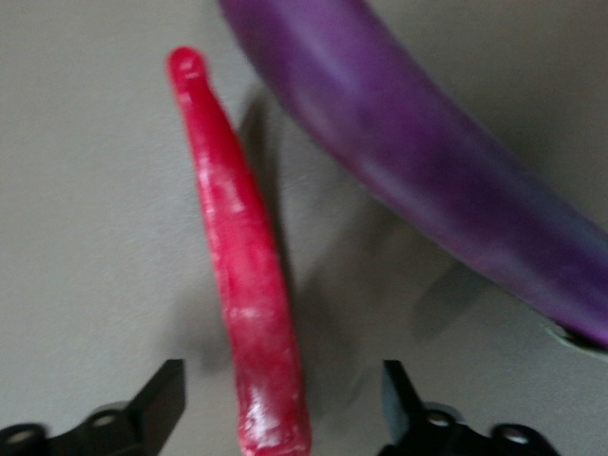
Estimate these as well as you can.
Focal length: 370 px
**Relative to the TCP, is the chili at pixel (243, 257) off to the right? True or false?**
False.

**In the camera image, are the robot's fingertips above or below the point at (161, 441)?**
Above.

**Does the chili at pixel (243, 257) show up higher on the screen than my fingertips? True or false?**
True.

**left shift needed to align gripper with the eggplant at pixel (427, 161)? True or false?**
False.

